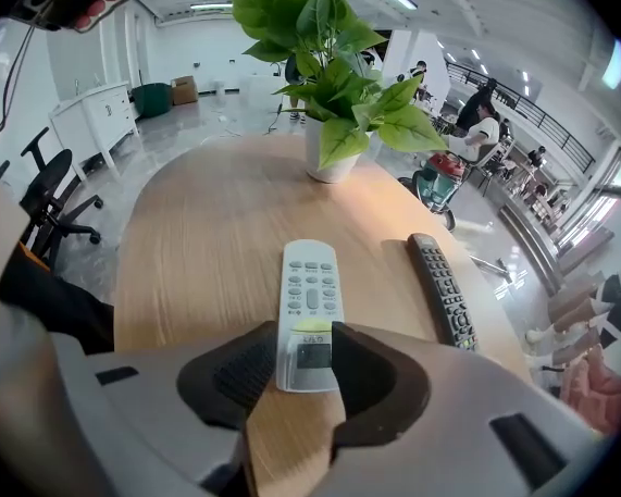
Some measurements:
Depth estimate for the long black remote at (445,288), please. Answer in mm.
about 162 millimeters
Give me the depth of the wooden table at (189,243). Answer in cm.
about 15.7 centimeters
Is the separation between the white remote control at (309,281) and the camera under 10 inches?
yes
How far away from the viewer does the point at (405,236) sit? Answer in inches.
about 9.1 inches
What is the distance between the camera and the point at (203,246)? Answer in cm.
about 15.9 centimeters
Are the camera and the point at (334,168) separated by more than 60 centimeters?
no
